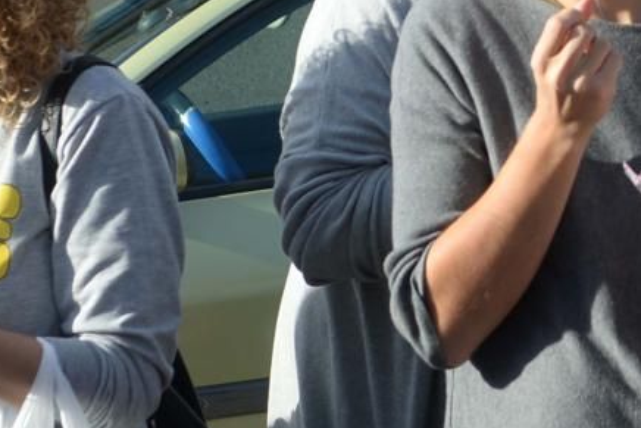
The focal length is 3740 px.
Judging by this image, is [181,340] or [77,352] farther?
[181,340]

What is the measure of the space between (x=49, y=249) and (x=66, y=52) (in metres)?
0.34

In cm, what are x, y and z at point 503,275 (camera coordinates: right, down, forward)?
(19, 6, 389)

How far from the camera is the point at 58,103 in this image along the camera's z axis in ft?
15.3

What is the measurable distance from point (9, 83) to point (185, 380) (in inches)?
25.8

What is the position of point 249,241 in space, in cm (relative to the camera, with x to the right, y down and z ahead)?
(-16, 6, 832)

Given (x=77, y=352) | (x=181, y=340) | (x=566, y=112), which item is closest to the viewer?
(x=566, y=112)

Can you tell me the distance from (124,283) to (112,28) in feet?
15.5

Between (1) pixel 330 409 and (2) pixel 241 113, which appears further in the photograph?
(2) pixel 241 113

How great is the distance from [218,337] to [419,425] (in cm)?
350

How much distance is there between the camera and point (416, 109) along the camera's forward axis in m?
4.11

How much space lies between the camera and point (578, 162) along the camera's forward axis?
3.88 meters

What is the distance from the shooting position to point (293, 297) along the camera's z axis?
5.10 meters

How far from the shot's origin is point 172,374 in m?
4.78

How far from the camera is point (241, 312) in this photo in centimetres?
826

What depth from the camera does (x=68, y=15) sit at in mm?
4838

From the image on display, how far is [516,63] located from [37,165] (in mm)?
791

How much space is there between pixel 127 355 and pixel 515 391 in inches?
26.3

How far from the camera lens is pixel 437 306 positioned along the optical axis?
156 inches

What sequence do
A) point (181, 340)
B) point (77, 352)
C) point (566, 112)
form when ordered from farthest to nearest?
point (181, 340)
point (77, 352)
point (566, 112)

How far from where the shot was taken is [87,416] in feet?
14.8

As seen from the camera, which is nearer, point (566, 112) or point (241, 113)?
point (566, 112)

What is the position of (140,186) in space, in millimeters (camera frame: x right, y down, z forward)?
(-223, -35, 4621)
